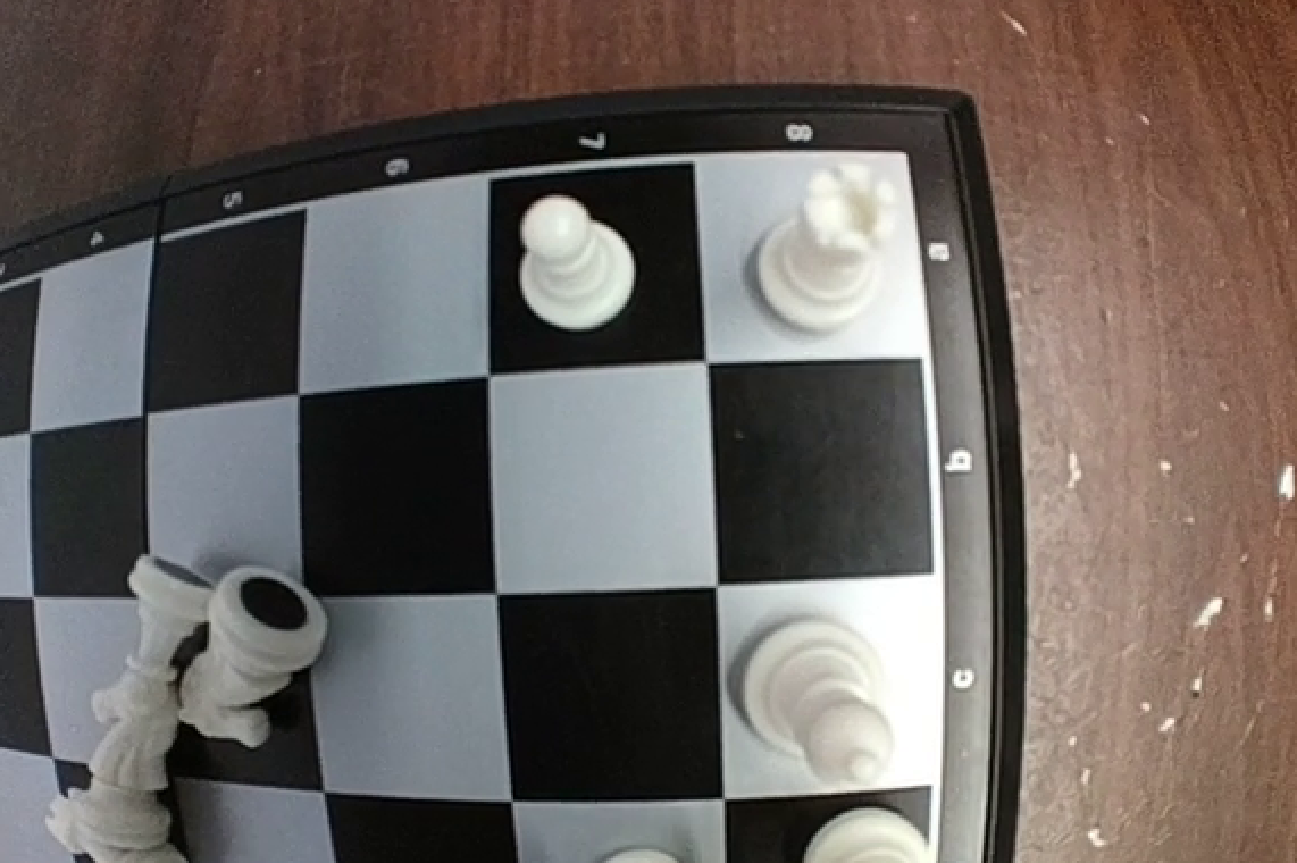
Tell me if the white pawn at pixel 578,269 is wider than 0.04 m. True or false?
false
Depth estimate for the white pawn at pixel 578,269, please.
0.096 m
